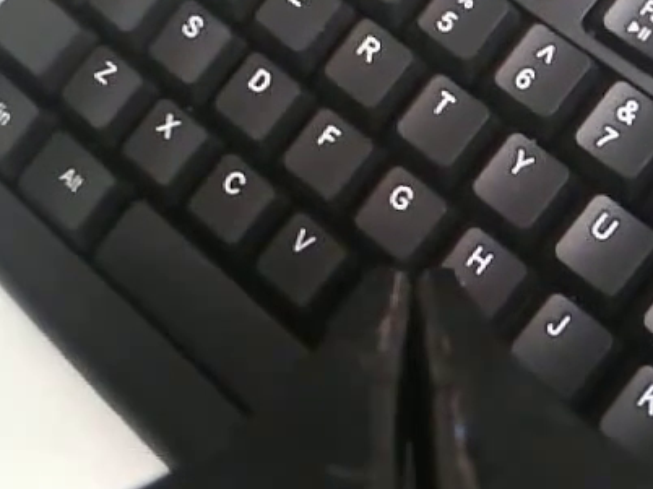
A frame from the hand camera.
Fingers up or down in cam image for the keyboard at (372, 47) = up
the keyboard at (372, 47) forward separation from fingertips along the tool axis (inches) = 2.2
